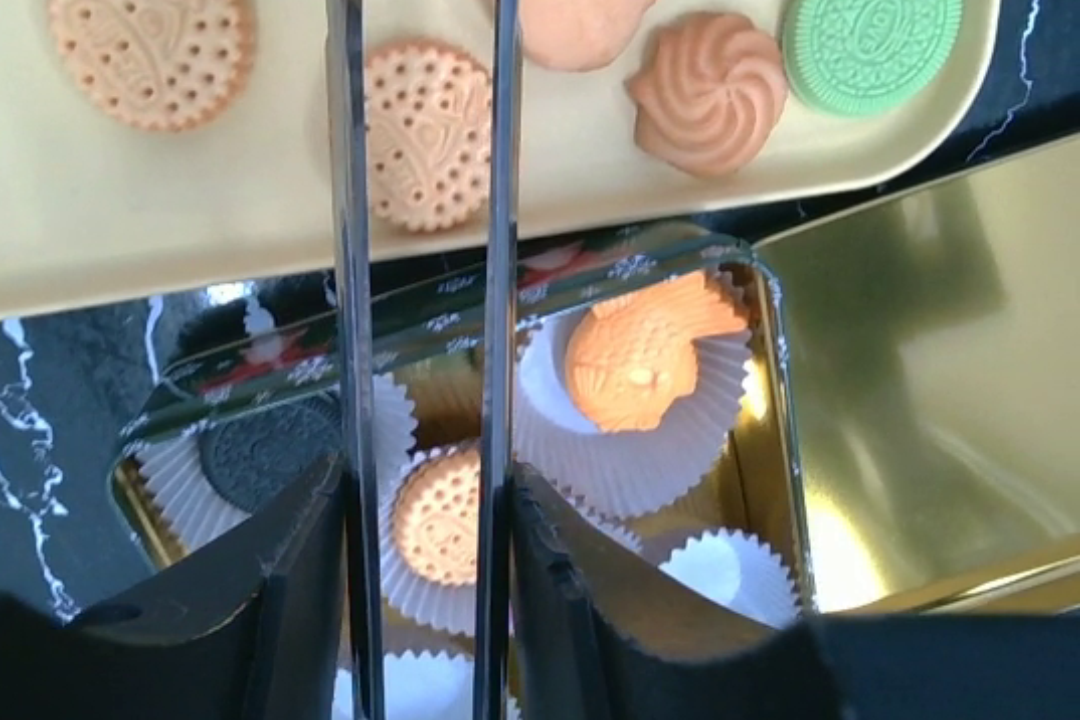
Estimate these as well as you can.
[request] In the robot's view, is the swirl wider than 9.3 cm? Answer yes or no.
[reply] No
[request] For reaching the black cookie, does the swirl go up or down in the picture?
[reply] Down
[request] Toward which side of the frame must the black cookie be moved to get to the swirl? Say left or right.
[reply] Right
